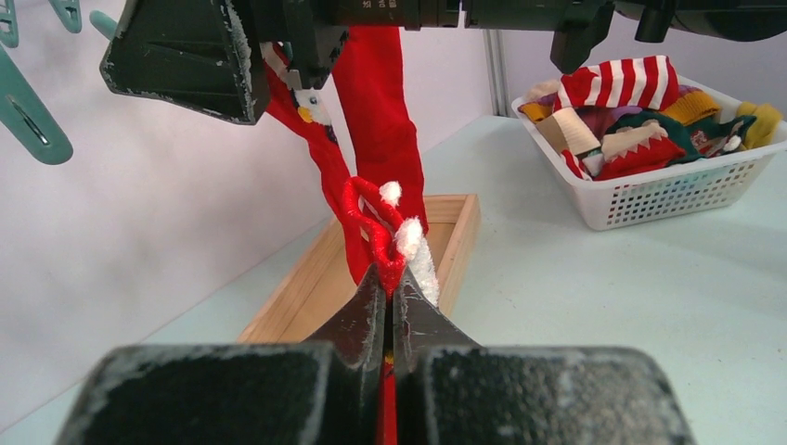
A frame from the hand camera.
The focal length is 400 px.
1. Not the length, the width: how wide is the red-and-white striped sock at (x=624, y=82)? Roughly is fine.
roughly 66 mm
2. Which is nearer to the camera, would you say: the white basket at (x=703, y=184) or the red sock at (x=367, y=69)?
the red sock
